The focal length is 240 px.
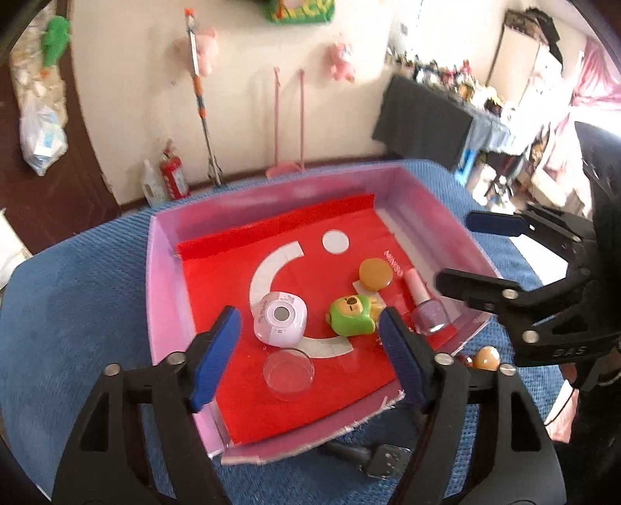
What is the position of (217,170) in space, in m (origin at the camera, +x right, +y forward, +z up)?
(-0.473, 1.153, 0.405)

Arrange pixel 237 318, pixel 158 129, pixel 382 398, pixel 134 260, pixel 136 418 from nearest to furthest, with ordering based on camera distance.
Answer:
pixel 136 418, pixel 237 318, pixel 382 398, pixel 134 260, pixel 158 129

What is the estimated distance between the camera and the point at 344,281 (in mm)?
259

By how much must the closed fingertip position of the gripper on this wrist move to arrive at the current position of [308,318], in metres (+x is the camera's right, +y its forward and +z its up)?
(0.000, 0.098, -0.034)

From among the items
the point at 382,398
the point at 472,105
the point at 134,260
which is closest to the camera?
the point at 382,398

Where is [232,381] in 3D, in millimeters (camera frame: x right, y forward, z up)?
(-67, 180, -117)

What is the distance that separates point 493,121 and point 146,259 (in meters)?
1.68

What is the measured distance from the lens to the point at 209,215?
23.4 cm

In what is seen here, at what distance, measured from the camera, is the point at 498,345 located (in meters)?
0.21

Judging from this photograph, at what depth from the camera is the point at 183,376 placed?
2.62 inches

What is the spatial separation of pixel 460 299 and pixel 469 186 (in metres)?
2.19

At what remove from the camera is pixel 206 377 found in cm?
7.1

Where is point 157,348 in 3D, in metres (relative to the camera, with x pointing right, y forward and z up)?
(-0.104, 0.132, -0.069)

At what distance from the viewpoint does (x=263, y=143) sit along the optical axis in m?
1.31

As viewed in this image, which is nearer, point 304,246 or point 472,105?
point 304,246

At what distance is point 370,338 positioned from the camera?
8.65 inches

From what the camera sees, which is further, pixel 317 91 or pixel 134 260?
pixel 317 91

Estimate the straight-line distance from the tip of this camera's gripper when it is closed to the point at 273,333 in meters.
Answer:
0.08

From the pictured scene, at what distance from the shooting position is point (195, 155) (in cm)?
118.8

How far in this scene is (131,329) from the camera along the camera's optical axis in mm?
193

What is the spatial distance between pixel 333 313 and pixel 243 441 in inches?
5.54

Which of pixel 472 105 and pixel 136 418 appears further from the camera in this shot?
pixel 472 105

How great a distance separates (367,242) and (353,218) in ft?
0.13

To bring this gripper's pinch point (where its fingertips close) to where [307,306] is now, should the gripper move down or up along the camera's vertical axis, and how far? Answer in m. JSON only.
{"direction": "down", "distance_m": 0.024}

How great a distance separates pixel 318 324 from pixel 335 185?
16.0 cm

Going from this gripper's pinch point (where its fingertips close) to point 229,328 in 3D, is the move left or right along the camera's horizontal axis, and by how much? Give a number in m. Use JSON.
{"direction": "left", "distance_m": 0.035}

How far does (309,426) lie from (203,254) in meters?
0.20
